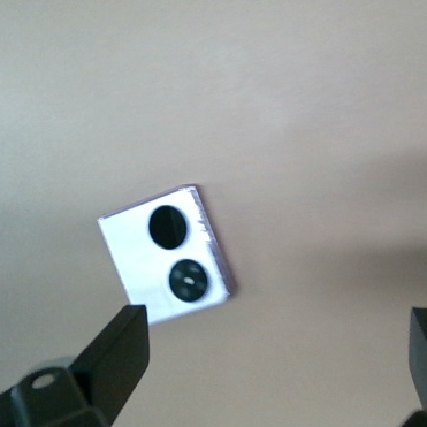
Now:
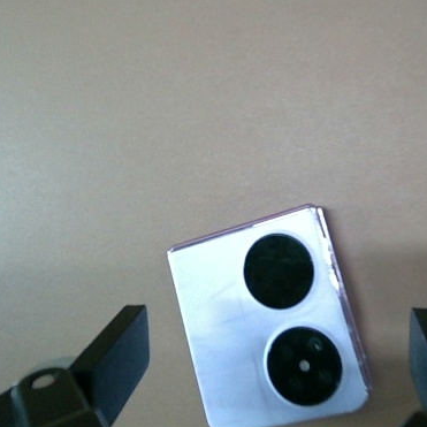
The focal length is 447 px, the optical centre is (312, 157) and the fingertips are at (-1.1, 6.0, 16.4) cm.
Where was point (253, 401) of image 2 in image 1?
[162, 303]
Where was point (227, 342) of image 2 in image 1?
[143, 271]
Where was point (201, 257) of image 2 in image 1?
[120, 221]
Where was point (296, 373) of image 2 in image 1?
[184, 285]
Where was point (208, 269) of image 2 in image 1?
[126, 228]
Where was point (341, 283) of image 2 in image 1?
[210, 231]
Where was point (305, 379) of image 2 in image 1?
[189, 288]
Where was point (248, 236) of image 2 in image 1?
[148, 207]
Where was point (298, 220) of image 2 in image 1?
[177, 196]
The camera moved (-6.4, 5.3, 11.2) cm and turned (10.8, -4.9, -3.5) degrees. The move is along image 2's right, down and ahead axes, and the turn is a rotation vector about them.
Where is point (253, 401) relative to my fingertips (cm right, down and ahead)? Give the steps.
Same point in image 1: (162, 303)
Lens distortion: small
Without the rotation = (162, 303) rotated by (-10.8, 4.9, 3.5) degrees = (181, 389)
Disparity in x = 181 - 253 = -72 px
Pixels from centre = 181 - 312 = -131 px
Depth = (focal length × move right - pixels from centre × move ahead) / disparity = (447 × (-6.4) - (-131) × 11.2) / (-72) = (-2860.8 - (-1467.2)) / (-72) = -1393.6 / (-72) = 19.4 cm
Right of the camera = (x - centre x) × depth / focal length = (253 - 312) × 19.4 / 447 = -2.6 cm
Down from the camera = (y - centre y) × depth / focal length = (401 - 157) × 19.4 / 447 = 10.6 cm
From the fingertips = (right, down, depth) - fingertips = (-2.6, 10.6, 19.4) - (-1.1, 6.0, 16.4) = (-1.5, 4.6, 3.0) cm
Is that point where the fingertips would close? no
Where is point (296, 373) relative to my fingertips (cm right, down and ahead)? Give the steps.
Same point in image 1: (184, 285)
Lens distortion: small
Without the rotation = (184, 285) rotated by (-10.8, 4.9, 3.5) degrees = (206, 371)
Disparity in x = 206 - 296 = -90 px
Pixels from centre = 206 - 312 = -106 px
Depth = (focal length × move right - pixels from centre × move ahead) / disparity = (447 × (-6.4) - (-106) × 11.2) / (-90) = (-2860.8 - (-1187.2)) / (-90) = -1673.6 / (-90) = 18.6 cm
Right of the camera = (x - centre x) × depth / focal length = (296 - 312) × 18.6 / 447 = -0.7 cm
Down from the camera = (y - centre y) × depth / focal length = (373 - 157) × 18.6 / 447 = 9.0 cm
From the fingertips = (right, down, depth) - fingertips = (-0.7, 9.0, 18.6) - (-1.1, 6.0, 16.4) = (0.4, 3.0, 2.2) cm
Is that point where the fingertips would close? no
